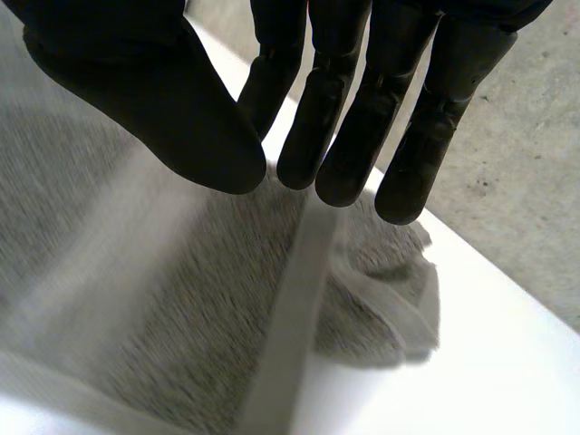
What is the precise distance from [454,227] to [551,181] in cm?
13.1

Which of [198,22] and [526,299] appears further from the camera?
[198,22]

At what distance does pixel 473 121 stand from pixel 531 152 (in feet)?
0.275

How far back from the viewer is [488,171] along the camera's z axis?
48.8cm

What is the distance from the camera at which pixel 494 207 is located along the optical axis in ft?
1.596

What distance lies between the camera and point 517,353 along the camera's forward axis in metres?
0.351

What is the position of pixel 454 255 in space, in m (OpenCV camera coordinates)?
(0.210, 0.051, 0.446)

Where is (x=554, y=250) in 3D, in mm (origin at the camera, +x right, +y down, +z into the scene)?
(339, 46, 448)

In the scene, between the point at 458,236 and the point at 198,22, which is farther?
the point at 198,22

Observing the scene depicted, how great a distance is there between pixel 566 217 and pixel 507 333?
0.182 meters

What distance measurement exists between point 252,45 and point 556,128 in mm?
565

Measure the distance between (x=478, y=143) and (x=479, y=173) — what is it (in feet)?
0.137

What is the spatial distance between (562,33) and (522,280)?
0.310m

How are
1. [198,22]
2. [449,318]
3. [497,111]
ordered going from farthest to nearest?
[198,22]
[497,111]
[449,318]

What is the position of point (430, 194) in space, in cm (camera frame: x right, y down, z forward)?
(21.8, -3.0, 53.8)

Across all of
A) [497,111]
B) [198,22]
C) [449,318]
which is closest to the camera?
[449,318]

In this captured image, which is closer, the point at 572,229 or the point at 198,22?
the point at 572,229

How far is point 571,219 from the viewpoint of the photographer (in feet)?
1.426

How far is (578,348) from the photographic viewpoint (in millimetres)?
405

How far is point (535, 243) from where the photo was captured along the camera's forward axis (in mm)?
459

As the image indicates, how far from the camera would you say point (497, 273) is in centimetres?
45.9

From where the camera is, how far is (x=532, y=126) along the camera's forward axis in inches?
17.85

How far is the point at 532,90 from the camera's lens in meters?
0.451
